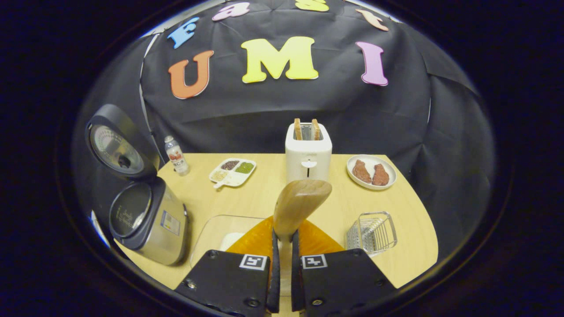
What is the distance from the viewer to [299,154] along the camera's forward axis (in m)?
0.352

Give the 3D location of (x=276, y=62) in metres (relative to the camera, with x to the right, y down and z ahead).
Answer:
(-0.031, -0.530, 0.507)

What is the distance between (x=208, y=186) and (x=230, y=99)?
18.62 inches

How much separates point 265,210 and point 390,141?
0.821 m

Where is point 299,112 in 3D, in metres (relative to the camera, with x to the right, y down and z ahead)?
(0.075, -0.264, 0.632)

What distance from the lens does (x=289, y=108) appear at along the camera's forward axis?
2.044 ft

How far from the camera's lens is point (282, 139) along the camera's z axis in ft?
2.319

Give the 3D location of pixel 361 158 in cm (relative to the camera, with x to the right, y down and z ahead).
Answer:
(32.6, -1.5, 53.3)

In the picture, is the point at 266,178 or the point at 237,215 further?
the point at 266,178

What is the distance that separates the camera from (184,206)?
31.1cm

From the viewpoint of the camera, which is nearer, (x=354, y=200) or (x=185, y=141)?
(x=354, y=200)

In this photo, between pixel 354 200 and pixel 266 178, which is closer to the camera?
pixel 354 200

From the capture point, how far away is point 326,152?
0.348 meters

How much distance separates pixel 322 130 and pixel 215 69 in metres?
0.627

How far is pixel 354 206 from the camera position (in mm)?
350

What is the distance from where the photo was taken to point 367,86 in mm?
525

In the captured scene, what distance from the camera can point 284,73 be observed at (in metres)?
0.540

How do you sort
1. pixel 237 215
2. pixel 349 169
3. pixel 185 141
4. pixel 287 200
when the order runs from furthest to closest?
pixel 185 141 → pixel 349 169 → pixel 237 215 → pixel 287 200

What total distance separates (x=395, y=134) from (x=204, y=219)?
1.041 meters

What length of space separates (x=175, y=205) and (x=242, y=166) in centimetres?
31.7

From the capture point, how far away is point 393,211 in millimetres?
301

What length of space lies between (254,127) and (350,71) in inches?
22.93

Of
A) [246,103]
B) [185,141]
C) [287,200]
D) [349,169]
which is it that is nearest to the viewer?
[287,200]
